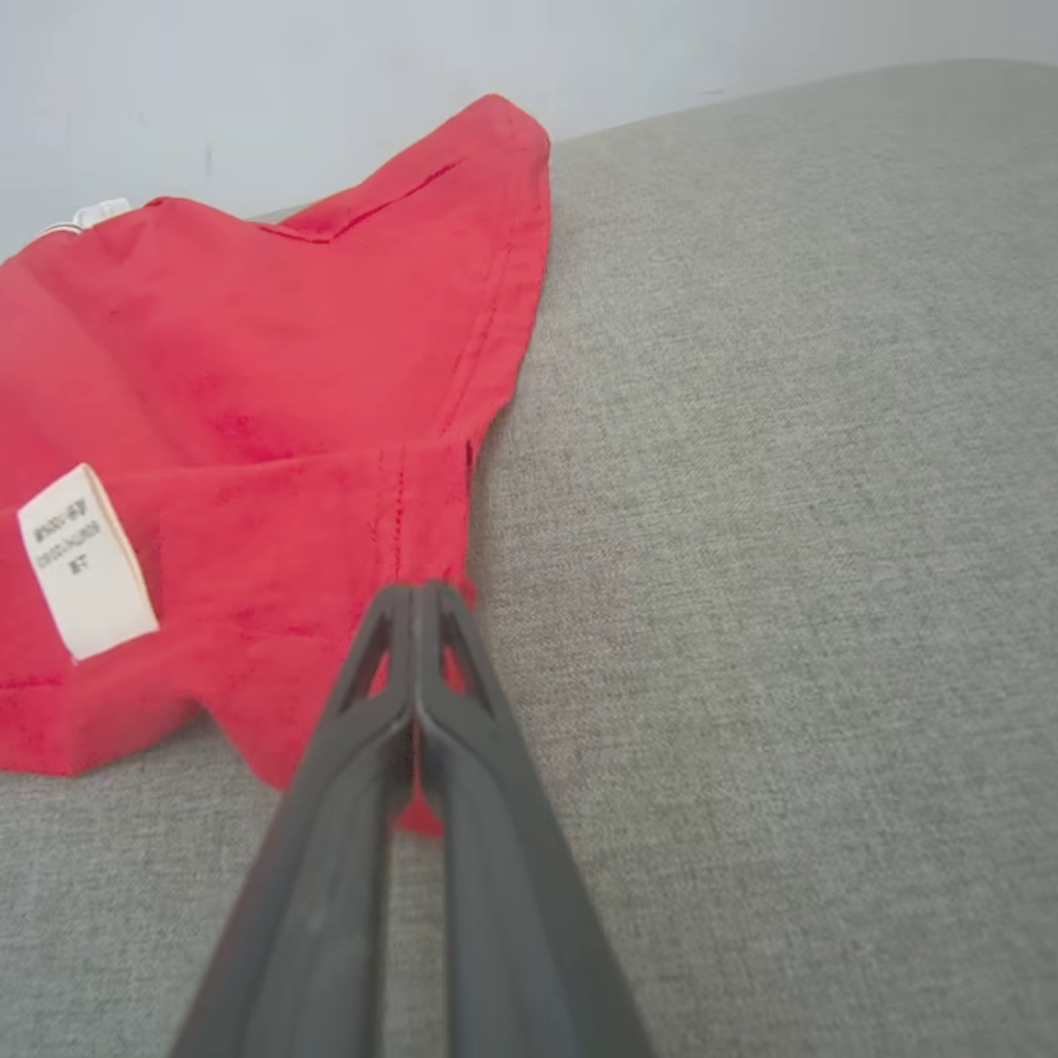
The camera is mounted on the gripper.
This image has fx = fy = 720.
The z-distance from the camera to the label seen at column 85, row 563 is 14.1cm.
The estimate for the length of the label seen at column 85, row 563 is 3.4cm.
